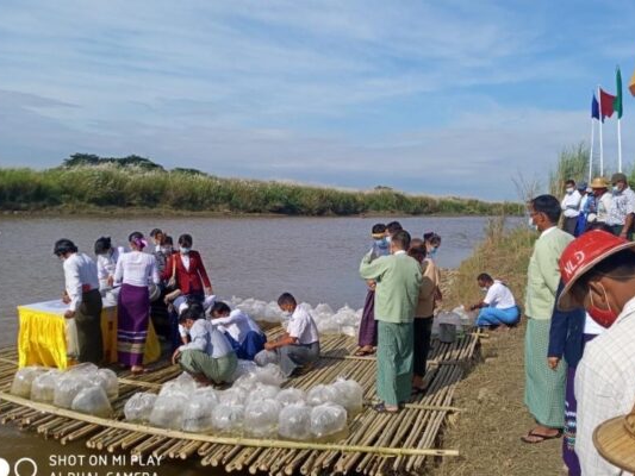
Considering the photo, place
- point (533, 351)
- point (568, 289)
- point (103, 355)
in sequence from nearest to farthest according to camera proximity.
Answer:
point (568, 289) → point (533, 351) → point (103, 355)

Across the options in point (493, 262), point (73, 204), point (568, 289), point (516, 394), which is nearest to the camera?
point (568, 289)

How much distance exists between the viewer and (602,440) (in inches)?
44.6

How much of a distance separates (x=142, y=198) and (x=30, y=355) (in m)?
23.7

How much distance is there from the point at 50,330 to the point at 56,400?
1110mm

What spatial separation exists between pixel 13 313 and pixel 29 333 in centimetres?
409

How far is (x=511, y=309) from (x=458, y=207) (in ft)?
163

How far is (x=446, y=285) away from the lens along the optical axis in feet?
42.8

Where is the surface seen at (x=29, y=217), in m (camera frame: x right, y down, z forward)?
(-11.46, -0.83, 24.42)

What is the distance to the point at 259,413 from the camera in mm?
4577

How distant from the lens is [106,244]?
23.1ft

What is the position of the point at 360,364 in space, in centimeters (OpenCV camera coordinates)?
(47, 139, 669)

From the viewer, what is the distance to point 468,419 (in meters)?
4.93

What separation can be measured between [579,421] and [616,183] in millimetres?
7828

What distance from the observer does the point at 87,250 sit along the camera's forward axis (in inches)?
644

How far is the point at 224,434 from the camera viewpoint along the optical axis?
15.2ft

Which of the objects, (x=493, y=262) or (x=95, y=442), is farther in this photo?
(x=493, y=262)

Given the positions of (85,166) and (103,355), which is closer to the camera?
(103,355)

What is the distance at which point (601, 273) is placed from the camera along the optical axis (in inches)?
71.3

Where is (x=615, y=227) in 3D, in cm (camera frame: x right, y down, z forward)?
(405, -14, 829)

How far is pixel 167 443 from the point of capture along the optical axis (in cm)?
471

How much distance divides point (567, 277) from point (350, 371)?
4.69 meters
